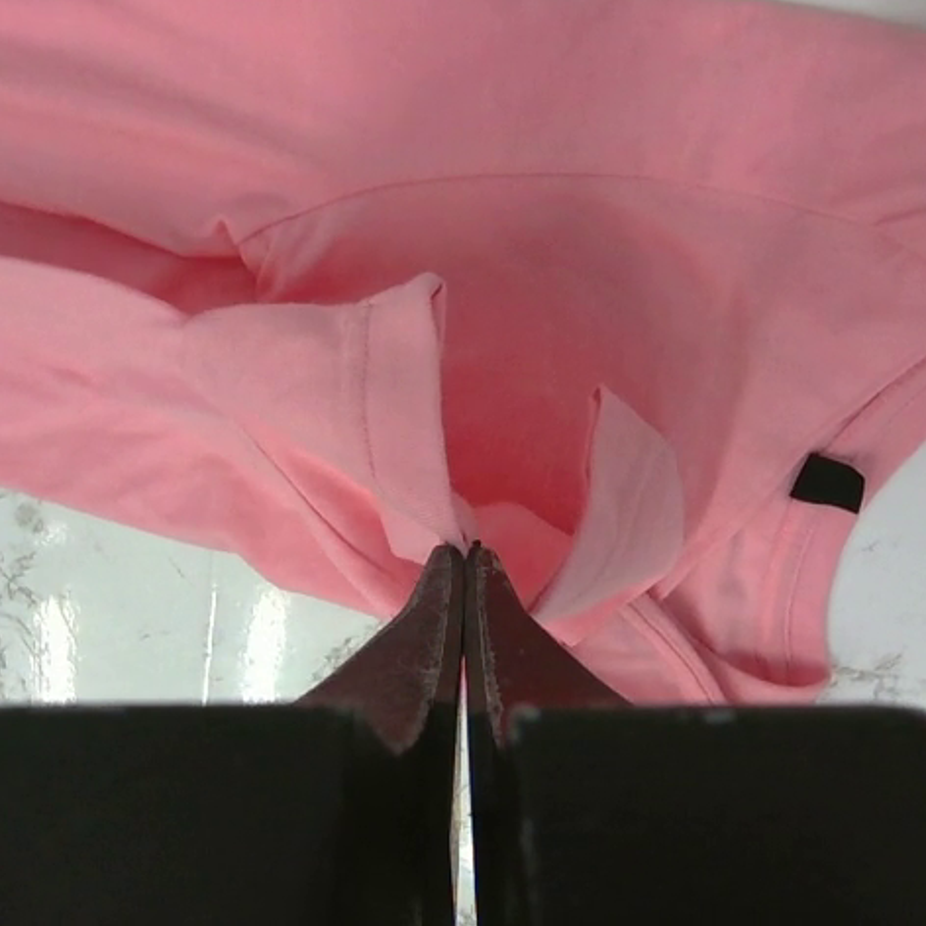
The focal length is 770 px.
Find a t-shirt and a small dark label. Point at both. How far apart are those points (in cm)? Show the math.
T-shirt: at (499, 281), depth ≈ 23.9 cm
Small dark label: at (826, 483), depth ≈ 24.4 cm
Offset in the image plane ≈ 12.2 cm
Depth offset = 24.4 − 23.9 = 0.5 cm
Distance = √(offset in the image plane² + depth offset²) = √(12.2² + 0.5²) = 12.2 cm
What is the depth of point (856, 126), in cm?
20.7
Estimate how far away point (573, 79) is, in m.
0.213
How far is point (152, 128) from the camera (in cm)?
23.6
